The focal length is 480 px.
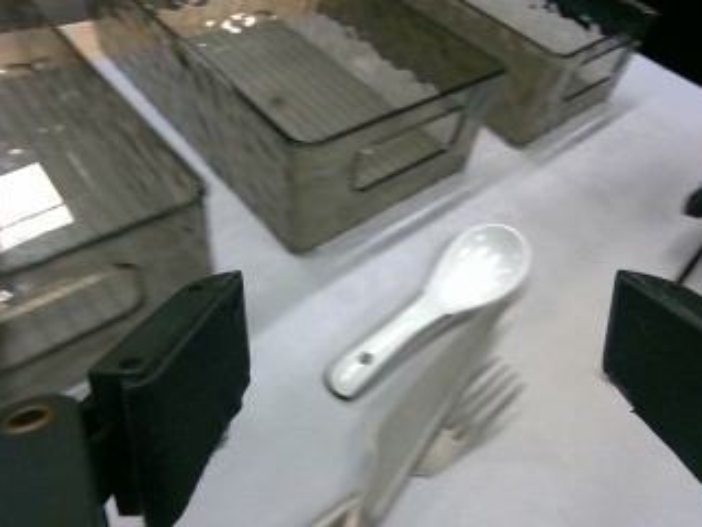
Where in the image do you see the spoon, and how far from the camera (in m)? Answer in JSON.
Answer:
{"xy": [442, 301], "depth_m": 0.244}

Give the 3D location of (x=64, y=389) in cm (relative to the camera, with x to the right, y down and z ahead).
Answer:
(-11.7, 5.2, 20.4)

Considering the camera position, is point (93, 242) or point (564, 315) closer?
point (93, 242)

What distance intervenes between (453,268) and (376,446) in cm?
10.9

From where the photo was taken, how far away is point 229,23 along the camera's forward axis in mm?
415

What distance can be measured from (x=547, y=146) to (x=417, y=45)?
12.9cm

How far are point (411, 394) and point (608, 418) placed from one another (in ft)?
0.342

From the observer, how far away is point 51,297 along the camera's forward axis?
0.550 feet

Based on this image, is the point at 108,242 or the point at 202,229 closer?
the point at 108,242

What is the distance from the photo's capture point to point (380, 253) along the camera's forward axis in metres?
0.276

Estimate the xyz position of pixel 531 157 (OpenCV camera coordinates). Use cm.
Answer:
(13.8, -8.1, 35.2)

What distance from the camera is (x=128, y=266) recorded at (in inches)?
7.11

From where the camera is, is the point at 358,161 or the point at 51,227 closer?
the point at 358,161

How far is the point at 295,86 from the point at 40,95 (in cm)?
16.7

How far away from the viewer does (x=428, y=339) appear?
0.243 meters

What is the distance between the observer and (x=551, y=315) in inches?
10.25

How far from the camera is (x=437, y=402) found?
0.212m

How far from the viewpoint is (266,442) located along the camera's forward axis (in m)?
0.203
